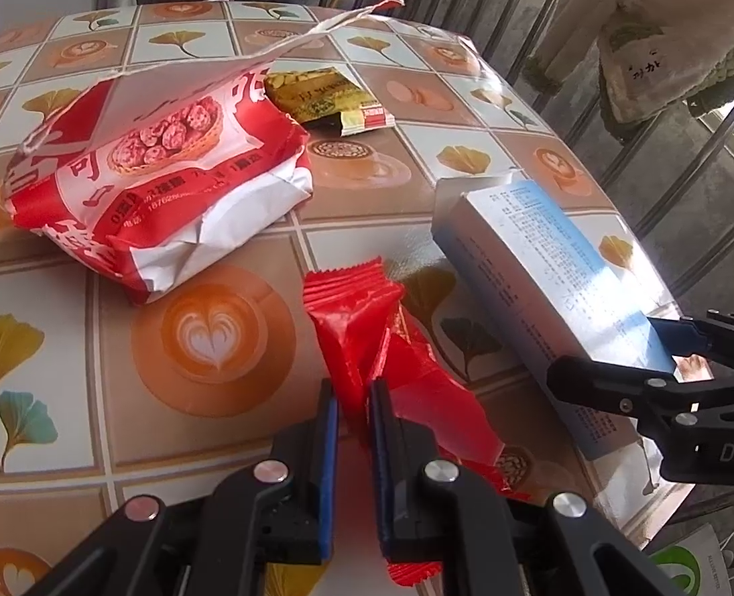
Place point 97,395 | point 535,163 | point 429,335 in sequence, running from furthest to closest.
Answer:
point 535,163 > point 429,335 > point 97,395

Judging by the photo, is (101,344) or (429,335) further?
(429,335)

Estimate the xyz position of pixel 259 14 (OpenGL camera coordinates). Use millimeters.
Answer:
(-111, 303, -353)

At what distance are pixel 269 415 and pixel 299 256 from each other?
0.076 metres

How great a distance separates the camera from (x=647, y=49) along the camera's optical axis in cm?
53.2

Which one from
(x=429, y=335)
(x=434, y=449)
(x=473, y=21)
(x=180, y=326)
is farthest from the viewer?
(x=473, y=21)

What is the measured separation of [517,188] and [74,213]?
0.212 meters

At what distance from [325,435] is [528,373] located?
0.433 ft

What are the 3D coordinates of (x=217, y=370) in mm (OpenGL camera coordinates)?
(-56, -27, -146)

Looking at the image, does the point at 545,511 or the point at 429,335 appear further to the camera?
the point at 429,335

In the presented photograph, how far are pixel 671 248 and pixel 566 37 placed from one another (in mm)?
532

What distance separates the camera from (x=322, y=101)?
0.244 metres

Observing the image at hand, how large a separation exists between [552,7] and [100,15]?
1.043 metres

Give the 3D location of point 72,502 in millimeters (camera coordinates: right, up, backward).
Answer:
(-98, -70, -100)

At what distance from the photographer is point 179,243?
134 mm

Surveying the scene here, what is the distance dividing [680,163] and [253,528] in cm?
93.7

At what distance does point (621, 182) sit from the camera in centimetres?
77.1

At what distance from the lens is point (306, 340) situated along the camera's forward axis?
0.539 feet

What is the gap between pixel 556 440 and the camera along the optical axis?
0.170m

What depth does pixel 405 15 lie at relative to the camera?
1.462 m

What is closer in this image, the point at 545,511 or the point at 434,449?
the point at 545,511

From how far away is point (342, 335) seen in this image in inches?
4.40

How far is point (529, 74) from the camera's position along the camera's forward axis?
81.1cm
